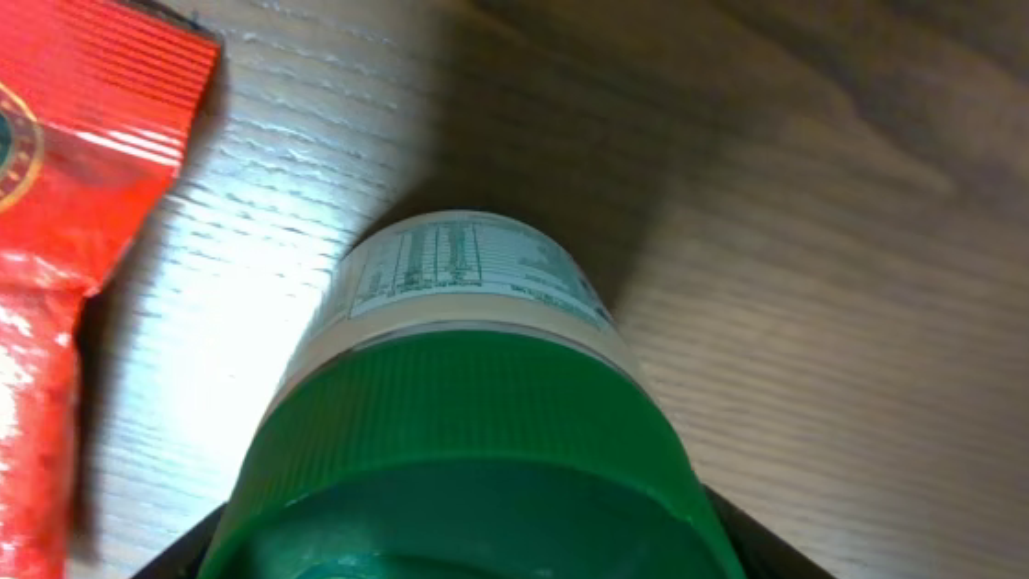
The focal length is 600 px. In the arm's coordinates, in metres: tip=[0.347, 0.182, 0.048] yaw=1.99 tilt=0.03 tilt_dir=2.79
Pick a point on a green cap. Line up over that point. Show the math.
Green cap: pixel (474, 535)
Going straight down, the gripper lands at: (446, 376)
Error right in the picture ≈ 0.002 m
Error up in the picture ≈ 0.027 m (measured in the arm's xy plane; from this camera angle, the point appears below the landing spot)
Picture right, in the arm's axes = (cos(yaw), sin(yaw)) = (cos(1.99), sin(1.99)) = (-0.407, 0.913)
Picture up, in the arm's axes = (-sin(yaw), cos(yaw)) = (-0.913, -0.407)
Move = error right × picture right + error up × picture up = 0.002 × (-0.407, 0.913) + 0.027 × (-0.913, -0.407) = (-0.025, -0.009) m
Goal = tip + move = (0.347, 0.182) + (-0.025, -0.009) = (0.322, 0.173) m
Distance to move = √((-0.025)² + (-0.009)²) = 0.027 m
Lined up before the move (within 0.02 m)? 0.027 ≥ 0.02, so no
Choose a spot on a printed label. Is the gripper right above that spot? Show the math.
Printed label: pixel (456, 276)
Going straight down, the gripper lands at: (446, 376)
Error right in the picture ≈ 0.002 m
Error up in the picture ≈ 0.041 m
Picture right, in the arm's axes = (cos(yaw), sin(yaw)) = (cos(1.99), sin(1.99)) = (-0.407, 0.913)
Picture up, in the arm's axes = (-sin(yaw), cos(yaw)) = (-0.913, -0.407)
Move = error right × picture right + error up × picture up = 0.002 × (-0.407, 0.913) + 0.041 × (-0.913, -0.407) = (-0.038, -0.015) m
Goal = tip + move = (0.347, 0.182) + (-0.038, -0.015) = (0.309, 0.167) m
Distance to move = √((-0.038)² + (-0.015)²) = 0.041 m
Lined up (within 0.02 m)? 0.041 ≥ 0.02, so no
